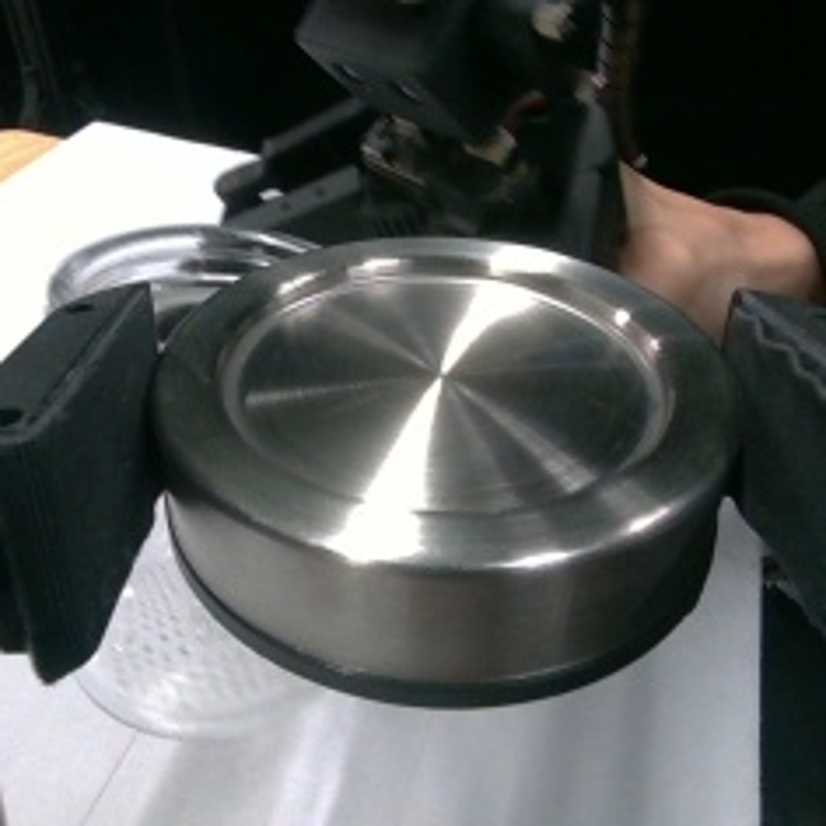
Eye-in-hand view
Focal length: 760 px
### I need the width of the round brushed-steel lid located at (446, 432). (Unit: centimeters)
7

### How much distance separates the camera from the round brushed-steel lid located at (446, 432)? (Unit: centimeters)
10

